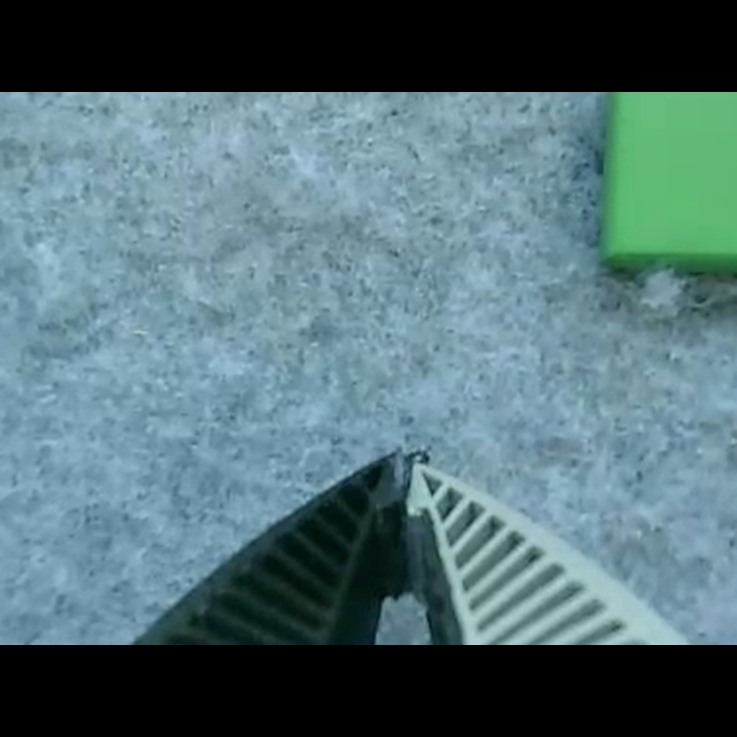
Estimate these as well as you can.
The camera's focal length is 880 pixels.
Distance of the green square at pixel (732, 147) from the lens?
4.7 in
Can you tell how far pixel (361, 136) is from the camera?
5.4 in
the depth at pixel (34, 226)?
5.7 in
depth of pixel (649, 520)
4.9 in
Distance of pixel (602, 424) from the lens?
5.0 in
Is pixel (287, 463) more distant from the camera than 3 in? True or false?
True
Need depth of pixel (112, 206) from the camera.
5.6 in
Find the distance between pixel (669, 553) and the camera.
4.9 in
